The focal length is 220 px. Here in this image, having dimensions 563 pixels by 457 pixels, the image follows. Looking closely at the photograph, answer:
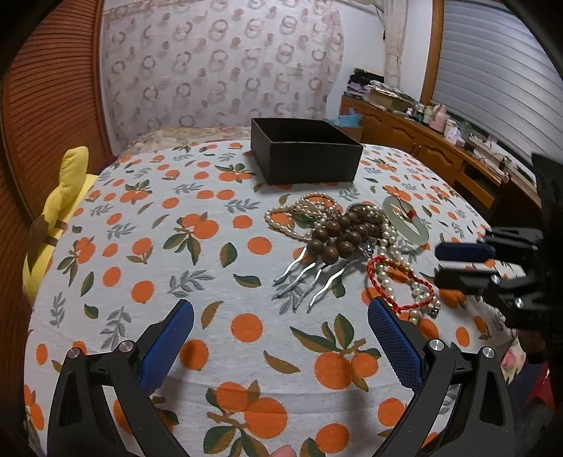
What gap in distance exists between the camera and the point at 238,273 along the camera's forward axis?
16.7 cm

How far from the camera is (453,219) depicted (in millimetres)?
265

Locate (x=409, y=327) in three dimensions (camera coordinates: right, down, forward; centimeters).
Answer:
(5.7, 3.9, 7.8)

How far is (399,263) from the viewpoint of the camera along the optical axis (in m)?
0.182

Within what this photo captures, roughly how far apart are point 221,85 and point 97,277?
81.54 inches

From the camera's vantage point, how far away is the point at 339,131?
298mm

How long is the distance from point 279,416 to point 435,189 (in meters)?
0.429

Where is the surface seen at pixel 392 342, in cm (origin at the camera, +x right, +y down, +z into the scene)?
(5.0, 4.7, 8.0)

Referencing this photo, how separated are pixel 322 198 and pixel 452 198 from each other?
301 millimetres

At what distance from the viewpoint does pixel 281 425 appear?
0.295ft

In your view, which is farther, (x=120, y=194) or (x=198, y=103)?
(x=198, y=103)

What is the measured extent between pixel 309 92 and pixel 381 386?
91.65 inches

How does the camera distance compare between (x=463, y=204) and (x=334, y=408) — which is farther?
(x=463, y=204)

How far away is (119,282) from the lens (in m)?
0.143

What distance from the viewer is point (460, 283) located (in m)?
0.113

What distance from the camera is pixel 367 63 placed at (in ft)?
5.395

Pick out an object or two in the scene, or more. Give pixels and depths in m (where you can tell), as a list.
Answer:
- patterned curtain [225, 66]: 1.448 m
- wooden sideboard [439, 151]: 1.080 m
- silver hair comb [310, 278]: 0.170 m
- pale green bangle [405, 219]
- brown wooden bead string [338, 233]
- open black box [304, 155]: 0.243 m

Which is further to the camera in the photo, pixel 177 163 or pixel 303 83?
pixel 303 83
